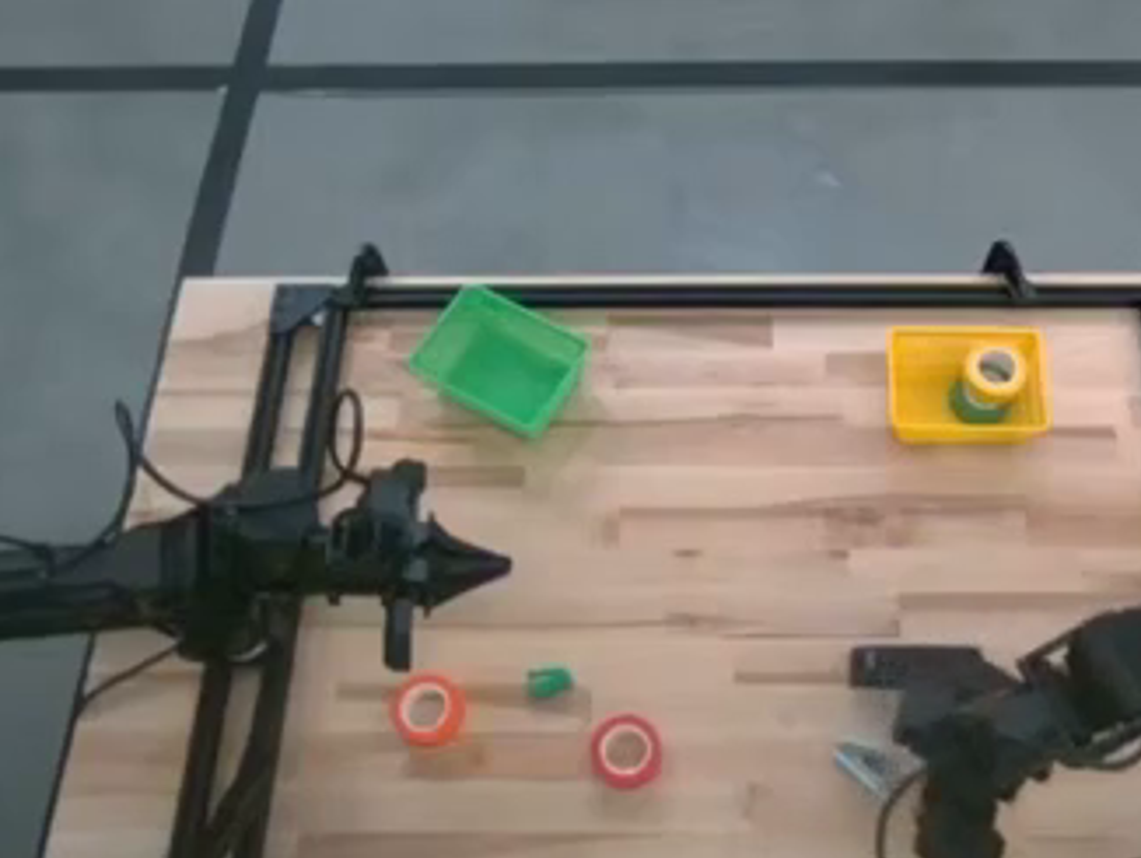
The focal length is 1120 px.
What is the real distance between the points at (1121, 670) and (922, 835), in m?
0.197
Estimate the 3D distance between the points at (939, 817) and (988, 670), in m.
0.148
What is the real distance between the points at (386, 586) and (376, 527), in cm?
7.1
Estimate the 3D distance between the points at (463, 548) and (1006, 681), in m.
0.465
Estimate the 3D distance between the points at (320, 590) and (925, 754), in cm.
49.1
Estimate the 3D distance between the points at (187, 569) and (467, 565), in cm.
21.2
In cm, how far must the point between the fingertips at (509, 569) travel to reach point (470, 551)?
3.6
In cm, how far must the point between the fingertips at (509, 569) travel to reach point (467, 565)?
3.9
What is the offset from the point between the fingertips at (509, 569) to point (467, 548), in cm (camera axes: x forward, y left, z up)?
-1.1, 3.3, 1.9
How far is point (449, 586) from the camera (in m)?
0.937
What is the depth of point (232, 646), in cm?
94.0
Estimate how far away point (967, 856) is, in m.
0.797
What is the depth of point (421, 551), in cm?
94.1
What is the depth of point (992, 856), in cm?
80.6
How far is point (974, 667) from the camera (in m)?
0.920
